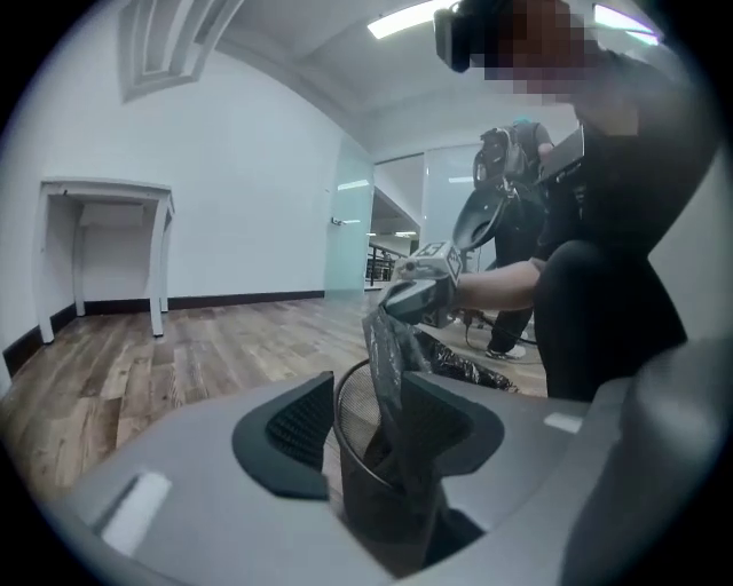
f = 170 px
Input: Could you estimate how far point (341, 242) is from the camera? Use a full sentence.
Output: As far as I can tell, point (341, 242) is 2.50 m from the camera.
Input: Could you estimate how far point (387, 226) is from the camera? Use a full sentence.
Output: As far as I can tell, point (387, 226) is 4.16 m from the camera.
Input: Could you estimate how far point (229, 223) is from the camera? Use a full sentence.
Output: As far as I can tell, point (229, 223) is 1.28 m from the camera.
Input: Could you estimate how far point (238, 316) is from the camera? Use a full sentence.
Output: As far as I can tell, point (238, 316) is 1.15 m from the camera.
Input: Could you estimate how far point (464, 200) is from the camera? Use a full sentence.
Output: As far as I can tell, point (464, 200) is 2.03 m from the camera.
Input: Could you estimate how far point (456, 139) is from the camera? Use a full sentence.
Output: As far as I can tell, point (456, 139) is 1.91 m from the camera.
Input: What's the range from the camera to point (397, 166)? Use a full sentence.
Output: Point (397, 166) has a depth from the camera of 2.83 m.
